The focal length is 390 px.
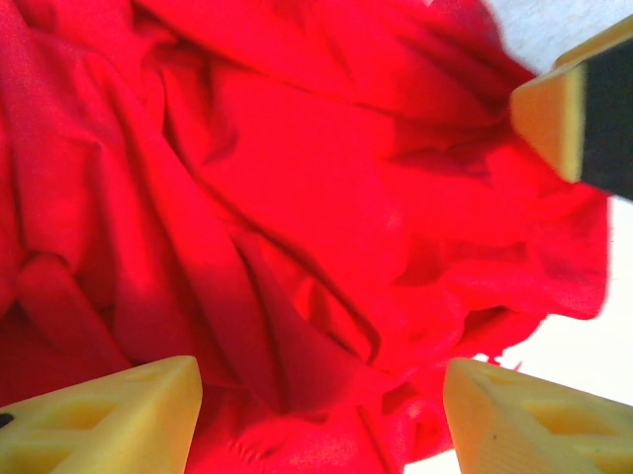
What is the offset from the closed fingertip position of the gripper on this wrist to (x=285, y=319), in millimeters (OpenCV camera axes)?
(-12, -5, 43)

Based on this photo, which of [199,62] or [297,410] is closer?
[297,410]

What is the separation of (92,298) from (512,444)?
0.414 feet

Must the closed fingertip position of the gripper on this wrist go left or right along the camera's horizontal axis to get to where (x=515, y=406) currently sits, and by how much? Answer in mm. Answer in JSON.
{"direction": "right", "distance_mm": 34}

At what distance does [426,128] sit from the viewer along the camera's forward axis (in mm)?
189

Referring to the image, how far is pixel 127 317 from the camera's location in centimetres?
12.4

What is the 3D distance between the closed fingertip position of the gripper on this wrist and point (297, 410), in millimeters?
47

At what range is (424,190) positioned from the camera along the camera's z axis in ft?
0.56

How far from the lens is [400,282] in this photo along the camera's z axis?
6.18 inches

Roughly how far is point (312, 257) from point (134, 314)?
6.4 cm

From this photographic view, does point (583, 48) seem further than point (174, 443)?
Yes

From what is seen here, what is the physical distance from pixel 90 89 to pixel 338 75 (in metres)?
0.10

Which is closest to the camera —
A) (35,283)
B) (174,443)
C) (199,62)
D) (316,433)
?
(174,443)

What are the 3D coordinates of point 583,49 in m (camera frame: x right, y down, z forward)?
(0.112, -0.078, 0.160)

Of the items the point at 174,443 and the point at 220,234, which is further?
the point at 220,234

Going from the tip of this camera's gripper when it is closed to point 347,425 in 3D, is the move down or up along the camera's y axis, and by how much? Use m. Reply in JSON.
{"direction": "down", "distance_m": 0.038}

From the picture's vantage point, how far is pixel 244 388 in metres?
0.14

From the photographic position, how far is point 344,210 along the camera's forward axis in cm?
15.4

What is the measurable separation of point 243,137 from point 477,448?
12.6 cm

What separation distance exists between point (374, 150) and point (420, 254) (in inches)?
2.04

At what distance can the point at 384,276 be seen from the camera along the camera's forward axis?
154 millimetres

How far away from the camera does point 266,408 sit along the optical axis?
135 millimetres

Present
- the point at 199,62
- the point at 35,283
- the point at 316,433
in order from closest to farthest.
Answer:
the point at 35,283, the point at 316,433, the point at 199,62

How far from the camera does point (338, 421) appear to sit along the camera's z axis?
14.6cm

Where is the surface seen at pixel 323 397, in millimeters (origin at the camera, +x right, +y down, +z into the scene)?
(3, 55, 130)

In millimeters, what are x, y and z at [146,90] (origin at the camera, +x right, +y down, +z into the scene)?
(-66, -57, 149)

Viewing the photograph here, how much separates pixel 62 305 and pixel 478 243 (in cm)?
16.0
